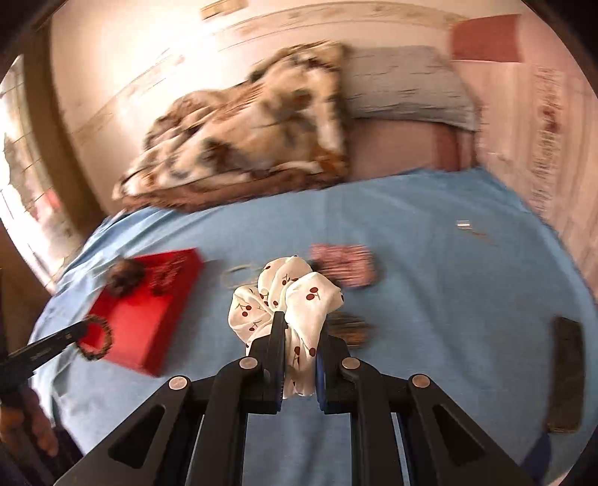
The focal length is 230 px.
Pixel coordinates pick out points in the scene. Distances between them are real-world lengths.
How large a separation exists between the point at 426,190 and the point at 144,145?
38.56 inches

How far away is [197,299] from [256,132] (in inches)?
14.77

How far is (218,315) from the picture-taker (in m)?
0.306

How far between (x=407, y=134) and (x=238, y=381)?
0.605 meters

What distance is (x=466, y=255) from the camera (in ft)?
0.901

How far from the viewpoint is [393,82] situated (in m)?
0.381

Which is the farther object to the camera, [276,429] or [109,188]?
[109,188]

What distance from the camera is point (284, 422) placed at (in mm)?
180

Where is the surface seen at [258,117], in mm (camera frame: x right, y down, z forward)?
(-83, -315, 442)

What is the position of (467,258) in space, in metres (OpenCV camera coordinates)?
(0.255, 0.001, 0.270)

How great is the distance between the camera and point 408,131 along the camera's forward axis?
457mm

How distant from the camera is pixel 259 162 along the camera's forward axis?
1.647 feet

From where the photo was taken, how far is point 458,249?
0.940ft

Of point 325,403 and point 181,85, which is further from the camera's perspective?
point 181,85

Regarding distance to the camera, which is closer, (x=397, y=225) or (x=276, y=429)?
(x=276, y=429)

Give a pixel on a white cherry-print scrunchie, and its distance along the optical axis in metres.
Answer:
[288, 295], 0.115 metres

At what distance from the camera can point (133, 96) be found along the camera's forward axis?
0.646 metres

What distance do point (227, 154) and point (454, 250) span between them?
0.502 m
